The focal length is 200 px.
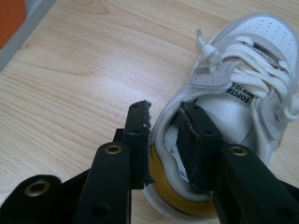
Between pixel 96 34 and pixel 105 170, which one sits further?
pixel 96 34

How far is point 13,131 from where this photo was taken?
0.154 meters

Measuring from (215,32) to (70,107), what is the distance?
0.142 m

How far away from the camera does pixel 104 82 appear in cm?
16.8

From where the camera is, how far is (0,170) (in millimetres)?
146

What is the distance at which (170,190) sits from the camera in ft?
0.303

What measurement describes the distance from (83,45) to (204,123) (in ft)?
0.457

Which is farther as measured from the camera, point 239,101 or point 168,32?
point 168,32

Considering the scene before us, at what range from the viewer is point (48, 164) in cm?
14.8

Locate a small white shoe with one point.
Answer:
(238, 93)

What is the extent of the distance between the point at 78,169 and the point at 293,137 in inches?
6.52

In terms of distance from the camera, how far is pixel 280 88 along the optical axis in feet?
0.320

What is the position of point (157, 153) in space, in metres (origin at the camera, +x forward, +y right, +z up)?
(0.099, 0.004, -0.020)

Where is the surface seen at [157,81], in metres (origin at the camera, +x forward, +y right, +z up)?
(0.169, 0.007, 0.025)

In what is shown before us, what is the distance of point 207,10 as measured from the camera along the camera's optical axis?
0.190 m

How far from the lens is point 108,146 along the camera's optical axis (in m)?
0.074

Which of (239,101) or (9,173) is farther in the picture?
(9,173)

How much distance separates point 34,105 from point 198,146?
0.460 feet
